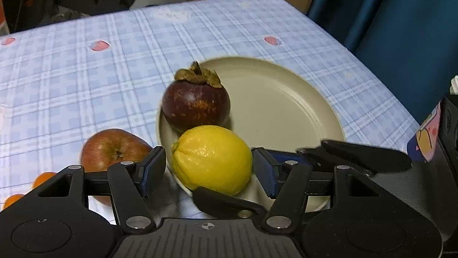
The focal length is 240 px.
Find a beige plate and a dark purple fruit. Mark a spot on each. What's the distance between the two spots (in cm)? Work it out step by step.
Beige plate: at (277, 110), depth ≈ 27.0 cm
Dark purple fruit: at (196, 99), depth ≈ 19.9 cm
Difference across the image ≈ 9.2 cm
Depth difference = 27.0 - 19.9 = 7.1 cm
Total distance = √(difference across the image² + depth difference²) = √(9.2² + 7.1²) = 11.6 cm
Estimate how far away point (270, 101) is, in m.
0.28
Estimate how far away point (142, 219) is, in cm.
6.1
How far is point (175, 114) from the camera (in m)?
0.20
